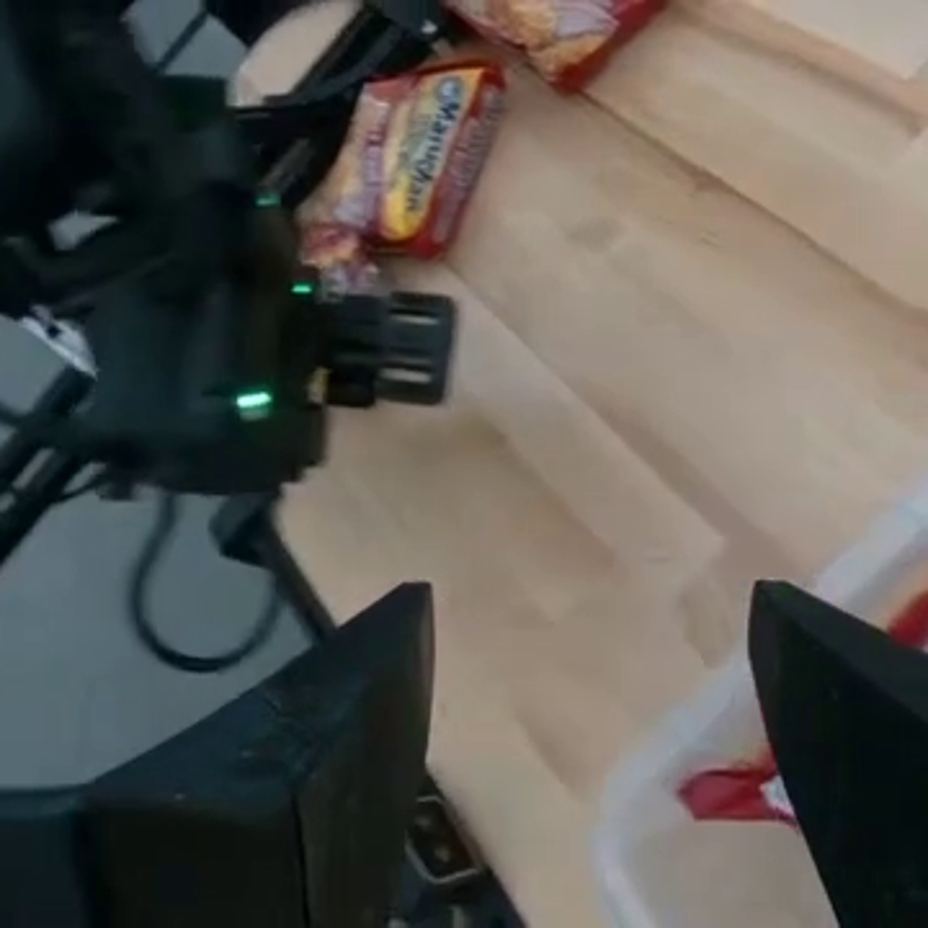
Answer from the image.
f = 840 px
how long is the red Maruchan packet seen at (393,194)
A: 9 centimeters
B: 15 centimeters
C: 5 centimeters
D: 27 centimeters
B
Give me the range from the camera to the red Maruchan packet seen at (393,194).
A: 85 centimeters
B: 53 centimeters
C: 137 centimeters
B
